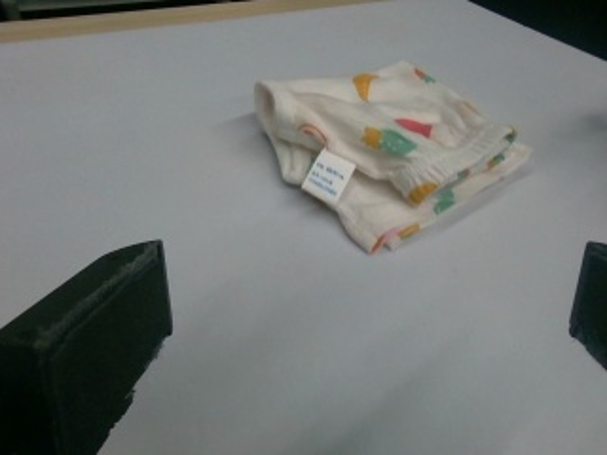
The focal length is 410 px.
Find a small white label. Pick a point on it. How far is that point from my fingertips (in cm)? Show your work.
Where the fingertips would meet: pixel (369, 255), depth ≈ 11.4 cm
Small white label: pixel (327, 177), depth ≈ 22.2 cm
Ahead = object depth - fingertip depth = 22.2 - 11.4 = 10.8 cm
Right of the fingertips ≈ -1.3 cm
Down from the fingertips ≈ -3.5 cm
Straight-line distance = sqrt(ahead^2 + right^2 + down^2) = sqrt(10.8^2 + (-1.3)^2 + (-3.5)^2) = 11.4 cm
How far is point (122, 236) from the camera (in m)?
0.193
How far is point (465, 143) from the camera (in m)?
0.248
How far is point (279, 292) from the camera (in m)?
0.183
